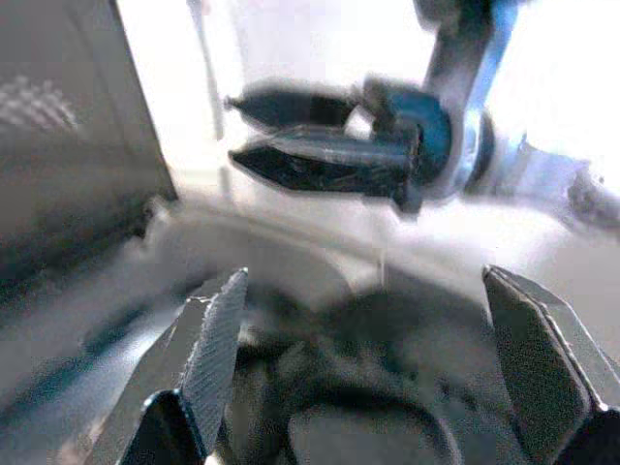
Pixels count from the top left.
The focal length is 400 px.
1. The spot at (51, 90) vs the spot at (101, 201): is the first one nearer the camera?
yes
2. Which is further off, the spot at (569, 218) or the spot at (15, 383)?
the spot at (15, 383)
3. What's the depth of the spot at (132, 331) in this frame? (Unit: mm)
421 mm
